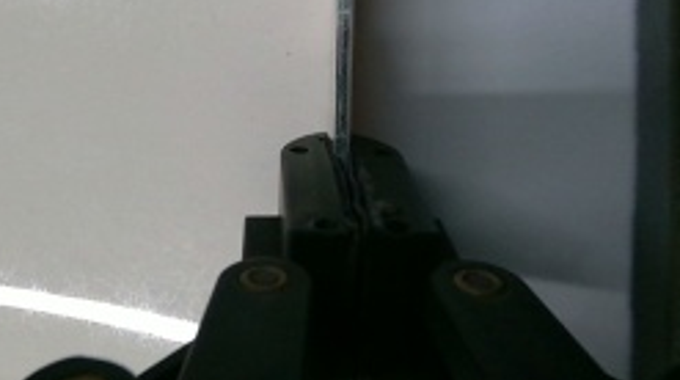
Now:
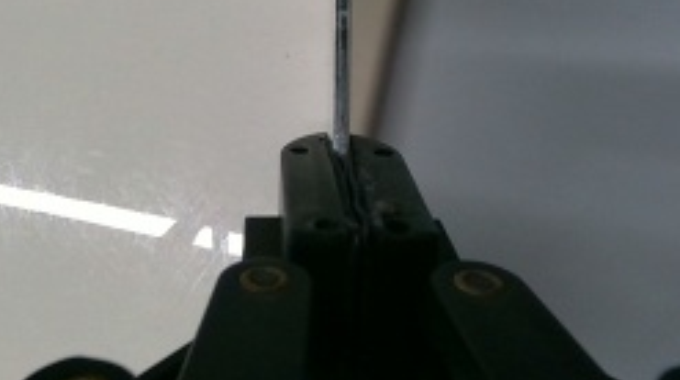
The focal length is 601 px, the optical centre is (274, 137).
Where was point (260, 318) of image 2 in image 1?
on the gripper
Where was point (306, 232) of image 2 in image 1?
on the gripper
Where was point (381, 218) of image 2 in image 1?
on the gripper
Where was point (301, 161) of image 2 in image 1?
on the gripper
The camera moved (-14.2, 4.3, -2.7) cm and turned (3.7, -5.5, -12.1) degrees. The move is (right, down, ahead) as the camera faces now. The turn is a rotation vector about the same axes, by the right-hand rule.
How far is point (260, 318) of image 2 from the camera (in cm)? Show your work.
In image 1: it moves with the camera, so can't triangulate
Depth ≈ 6.3 cm
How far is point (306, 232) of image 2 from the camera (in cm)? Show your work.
In image 1: it moves with the camera, so can't triangulate
Depth ≈ 7.7 cm
